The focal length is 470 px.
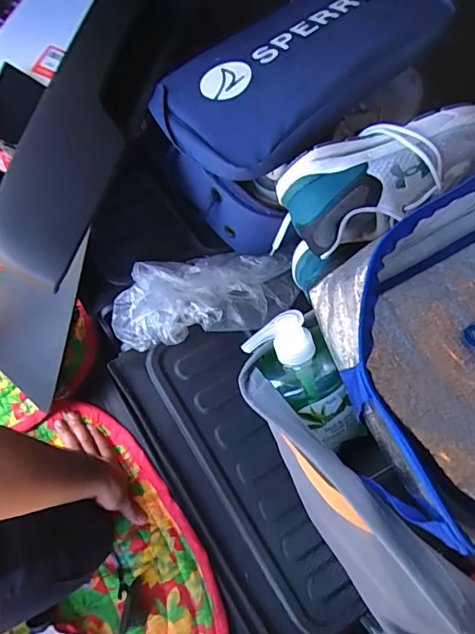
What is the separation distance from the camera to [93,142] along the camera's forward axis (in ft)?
1.892

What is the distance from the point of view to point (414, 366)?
427mm

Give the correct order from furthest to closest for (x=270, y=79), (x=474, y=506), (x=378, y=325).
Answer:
(x=270, y=79)
(x=378, y=325)
(x=474, y=506)

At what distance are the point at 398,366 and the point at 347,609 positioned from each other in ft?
0.959

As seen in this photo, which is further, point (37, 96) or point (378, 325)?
point (37, 96)

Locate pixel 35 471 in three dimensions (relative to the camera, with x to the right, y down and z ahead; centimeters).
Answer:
(-20.7, 15.8, 46.4)

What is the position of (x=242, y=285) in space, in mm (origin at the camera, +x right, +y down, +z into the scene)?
(6, -40, 626)

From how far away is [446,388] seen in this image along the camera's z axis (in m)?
0.417

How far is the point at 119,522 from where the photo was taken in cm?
69.0

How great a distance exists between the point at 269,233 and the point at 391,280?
188 mm

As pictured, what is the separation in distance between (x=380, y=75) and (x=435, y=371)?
14.71 inches

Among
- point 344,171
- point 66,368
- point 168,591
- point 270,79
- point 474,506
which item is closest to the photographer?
point 474,506

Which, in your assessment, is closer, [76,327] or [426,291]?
[426,291]

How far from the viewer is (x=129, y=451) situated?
0.728m

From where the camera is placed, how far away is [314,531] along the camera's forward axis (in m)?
0.533

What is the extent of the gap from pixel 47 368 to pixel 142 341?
199mm

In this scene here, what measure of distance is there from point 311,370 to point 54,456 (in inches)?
11.94

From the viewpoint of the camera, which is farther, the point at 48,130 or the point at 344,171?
the point at 48,130

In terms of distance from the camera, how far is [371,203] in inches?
20.10

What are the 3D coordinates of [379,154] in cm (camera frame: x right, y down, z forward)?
(15.4, -17.6, 52.8)

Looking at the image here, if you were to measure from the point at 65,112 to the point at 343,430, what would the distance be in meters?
0.532

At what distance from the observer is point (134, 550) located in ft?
2.227

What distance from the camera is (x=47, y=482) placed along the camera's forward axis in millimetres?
485
